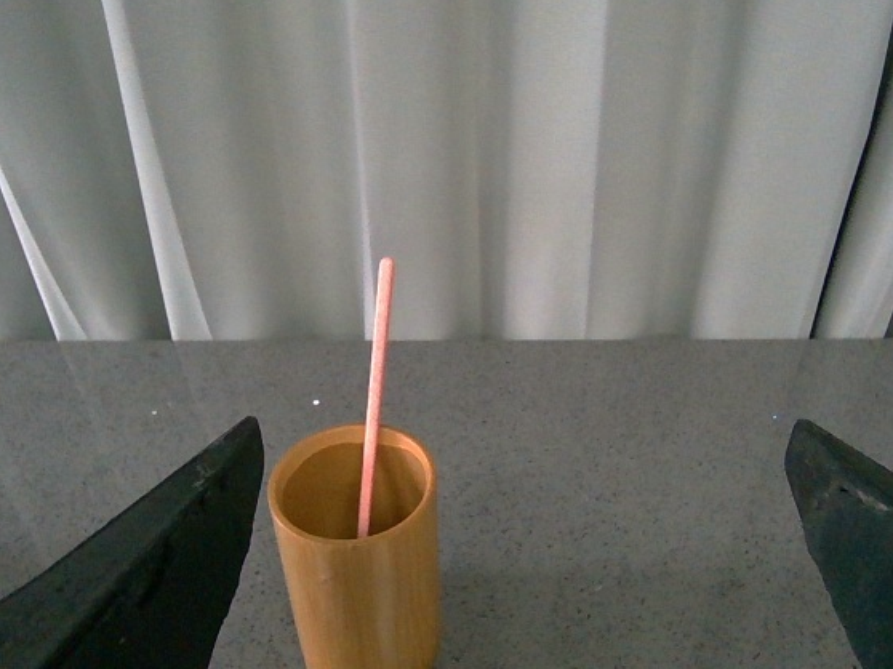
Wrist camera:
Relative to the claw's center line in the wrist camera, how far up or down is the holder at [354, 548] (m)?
down by 0.160 meters
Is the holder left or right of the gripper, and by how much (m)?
left by 0.054 meters
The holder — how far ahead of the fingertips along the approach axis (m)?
0.104 meters
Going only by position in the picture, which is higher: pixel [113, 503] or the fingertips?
the fingertips
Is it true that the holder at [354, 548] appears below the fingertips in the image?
yes
